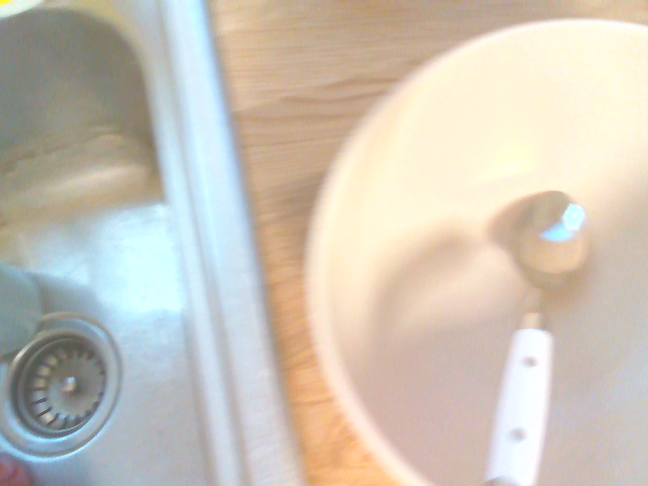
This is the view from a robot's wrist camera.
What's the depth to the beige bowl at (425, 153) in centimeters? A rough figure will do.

27 cm

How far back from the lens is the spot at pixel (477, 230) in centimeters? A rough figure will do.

30 cm

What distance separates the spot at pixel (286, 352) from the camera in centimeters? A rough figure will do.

30 cm

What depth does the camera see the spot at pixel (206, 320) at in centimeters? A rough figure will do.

31 cm

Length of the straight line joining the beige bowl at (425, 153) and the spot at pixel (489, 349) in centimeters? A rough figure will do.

10 cm

